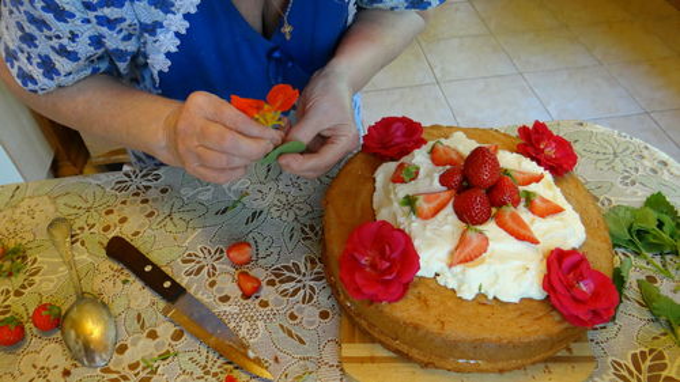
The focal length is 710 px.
Would you mind estimating how wide the whole strawberry at (482, 167) is?
A: 0.035 m B: 0.050 m
A
Not the length, the width: how wide is the kitchen knife at (187, 307)?
A: 0.029 m B: 0.019 m
A
Can you estimate how wide the cake at (442, 306) actually is?
A: 0.065 m B: 0.126 m C: 0.243 m
C
